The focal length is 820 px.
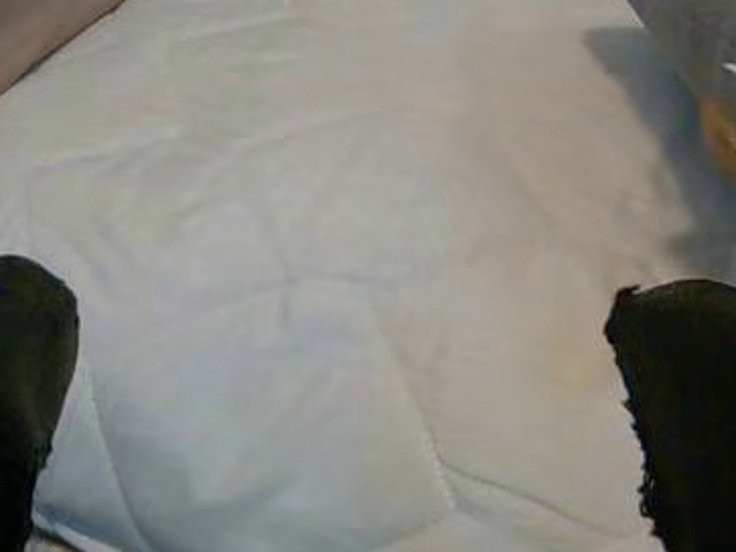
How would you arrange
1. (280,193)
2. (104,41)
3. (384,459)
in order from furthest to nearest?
(104,41)
(280,193)
(384,459)

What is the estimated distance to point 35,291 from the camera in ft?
0.305

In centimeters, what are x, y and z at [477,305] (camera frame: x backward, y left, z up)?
(-33.9, -4.4, -1.1)

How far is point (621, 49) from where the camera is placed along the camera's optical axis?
18.07 inches

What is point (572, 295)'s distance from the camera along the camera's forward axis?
0.340 m

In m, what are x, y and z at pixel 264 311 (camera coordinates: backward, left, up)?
(-0.341, 0.043, -0.014)

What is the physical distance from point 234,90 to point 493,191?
16.5 cm

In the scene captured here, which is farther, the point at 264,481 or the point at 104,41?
the point at 104,41

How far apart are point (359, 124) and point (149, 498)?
0.212 m

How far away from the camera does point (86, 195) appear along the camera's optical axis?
0.395 meters

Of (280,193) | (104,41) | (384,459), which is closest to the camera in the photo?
(384,459)

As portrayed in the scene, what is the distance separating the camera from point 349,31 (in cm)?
49.8

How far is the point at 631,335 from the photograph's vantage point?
0.339 feet

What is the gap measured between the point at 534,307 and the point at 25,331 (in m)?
0.272

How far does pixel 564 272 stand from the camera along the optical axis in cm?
34.8

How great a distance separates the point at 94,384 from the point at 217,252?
0.078 metres

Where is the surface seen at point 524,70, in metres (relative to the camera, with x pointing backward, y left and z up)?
(-0.455, -0.085, 0.113)

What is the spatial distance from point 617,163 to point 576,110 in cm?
4.5

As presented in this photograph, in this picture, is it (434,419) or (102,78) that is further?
(102,78)

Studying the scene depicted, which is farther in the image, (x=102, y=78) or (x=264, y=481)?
(x=102, y=78)

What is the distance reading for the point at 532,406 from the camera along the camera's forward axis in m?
0.312

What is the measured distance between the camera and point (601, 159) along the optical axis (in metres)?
0.394

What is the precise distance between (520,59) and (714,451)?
0.405 m
